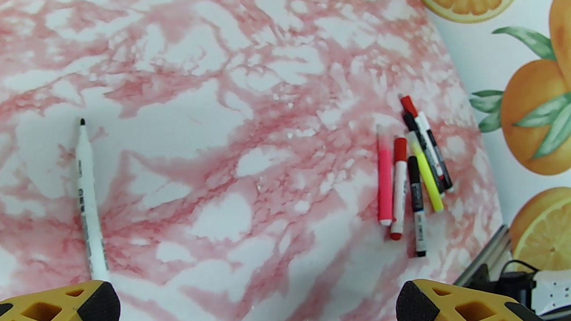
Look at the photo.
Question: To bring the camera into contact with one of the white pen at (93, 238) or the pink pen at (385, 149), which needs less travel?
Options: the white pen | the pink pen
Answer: the white pen

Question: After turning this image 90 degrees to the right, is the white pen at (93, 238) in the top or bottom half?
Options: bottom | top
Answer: top

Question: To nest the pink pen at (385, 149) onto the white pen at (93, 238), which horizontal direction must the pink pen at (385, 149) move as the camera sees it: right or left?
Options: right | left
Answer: left

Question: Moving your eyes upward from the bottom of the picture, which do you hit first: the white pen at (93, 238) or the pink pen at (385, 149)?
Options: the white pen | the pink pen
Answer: the white pen

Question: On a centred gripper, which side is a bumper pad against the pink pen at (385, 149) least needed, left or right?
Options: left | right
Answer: left

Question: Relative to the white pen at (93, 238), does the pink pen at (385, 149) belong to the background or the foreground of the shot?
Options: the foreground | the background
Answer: the background

